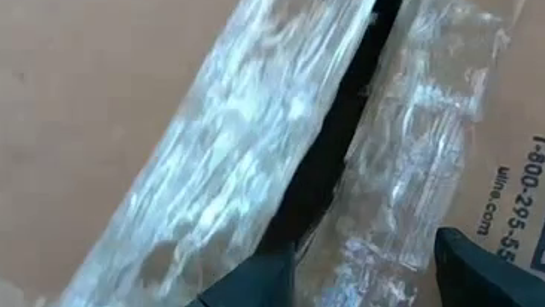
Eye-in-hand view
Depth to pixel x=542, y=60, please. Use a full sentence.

The camera is separated from pixel x=542, y=60 by 12.2cm.

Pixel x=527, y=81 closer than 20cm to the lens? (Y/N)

Y

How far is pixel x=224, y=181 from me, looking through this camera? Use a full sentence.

The distance from the camera to pixel x=224, y=181 comes out to 13.8cm.

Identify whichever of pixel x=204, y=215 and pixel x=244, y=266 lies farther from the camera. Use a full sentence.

As for pixel x=204, y=215 and pixel x=244, y=266, the farther away is pixel x=204, y=215.

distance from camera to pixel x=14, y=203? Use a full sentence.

In this image, the depth of pixel x=14, y=203 is roughly 15.7cm.

